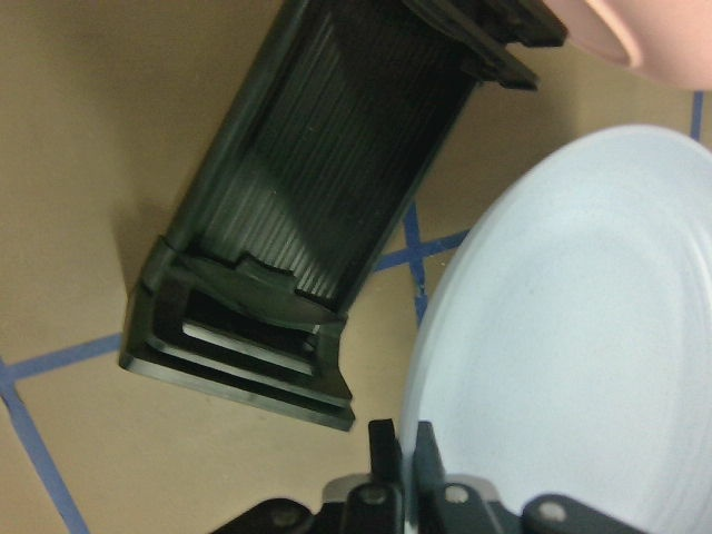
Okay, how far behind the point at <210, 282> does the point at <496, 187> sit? 9.0 centimetres
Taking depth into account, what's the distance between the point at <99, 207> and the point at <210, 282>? 7.0 centimetres
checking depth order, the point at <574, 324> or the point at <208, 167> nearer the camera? the point at <574, 324>
